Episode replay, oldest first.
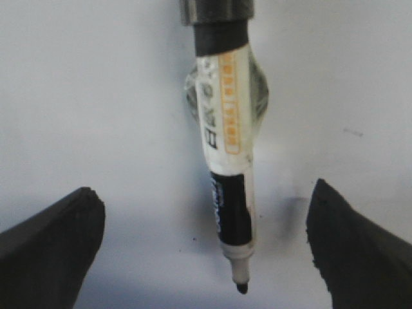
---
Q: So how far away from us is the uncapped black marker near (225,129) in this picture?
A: About 8.2 cm from the camera.
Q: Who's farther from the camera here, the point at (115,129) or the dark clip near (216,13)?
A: The point at (115,129) is more distant.
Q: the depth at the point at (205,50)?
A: I'd estimate 7.4 cm.
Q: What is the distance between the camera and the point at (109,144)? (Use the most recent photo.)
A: It's roughly 13.7 cm from the lens.
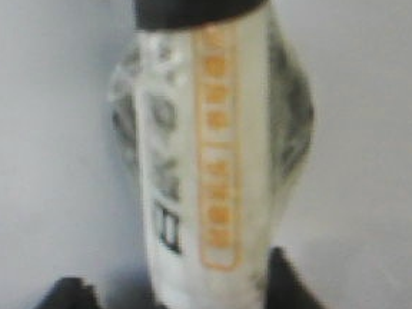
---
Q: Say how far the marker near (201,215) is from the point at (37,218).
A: approx 4.3 cm
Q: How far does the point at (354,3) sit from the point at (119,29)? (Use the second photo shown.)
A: Straight line: 3.6 cm.
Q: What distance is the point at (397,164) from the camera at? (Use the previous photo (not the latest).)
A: The depth is 12.9 cm.
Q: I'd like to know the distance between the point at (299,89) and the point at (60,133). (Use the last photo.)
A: About 4.0 cm.
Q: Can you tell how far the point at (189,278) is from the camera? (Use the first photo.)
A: 16.0 cm.
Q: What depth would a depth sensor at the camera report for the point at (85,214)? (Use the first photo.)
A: 9.5 cm, roughly.
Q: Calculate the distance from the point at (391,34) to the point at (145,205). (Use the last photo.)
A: 4.5 cm or so.
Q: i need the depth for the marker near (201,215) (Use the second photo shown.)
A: It's roughly 9.3 cm from the lens.
